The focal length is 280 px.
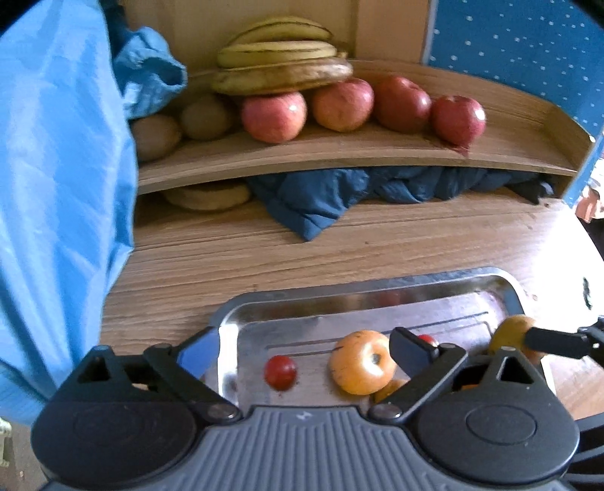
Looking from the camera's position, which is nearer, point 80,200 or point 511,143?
point 80,200

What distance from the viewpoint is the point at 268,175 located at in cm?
26.8

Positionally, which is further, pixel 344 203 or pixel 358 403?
pixel 344 203

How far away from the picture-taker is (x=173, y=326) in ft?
0.734

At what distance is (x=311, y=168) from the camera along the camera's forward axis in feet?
0.844

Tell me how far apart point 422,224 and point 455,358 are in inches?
9.25

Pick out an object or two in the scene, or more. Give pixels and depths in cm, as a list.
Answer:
- shelf (339, 150): 25.7 cm
- orange persimmon (360, 360): 17.4 cm

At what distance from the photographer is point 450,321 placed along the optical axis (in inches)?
8.81

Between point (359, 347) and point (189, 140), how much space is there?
10.63 inches

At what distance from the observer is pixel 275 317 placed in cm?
22.7

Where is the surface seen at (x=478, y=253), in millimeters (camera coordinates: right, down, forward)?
(192, -8, 267)

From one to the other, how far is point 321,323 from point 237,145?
0.193m

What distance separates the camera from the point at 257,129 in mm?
234

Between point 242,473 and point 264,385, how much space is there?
17.1 cm

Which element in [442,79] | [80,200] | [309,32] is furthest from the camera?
[442,79]

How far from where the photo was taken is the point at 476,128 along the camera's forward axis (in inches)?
9.46

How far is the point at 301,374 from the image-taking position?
20.3 cm

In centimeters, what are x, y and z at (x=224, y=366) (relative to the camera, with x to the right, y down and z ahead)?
(-6.1, 8.1, 19.7)
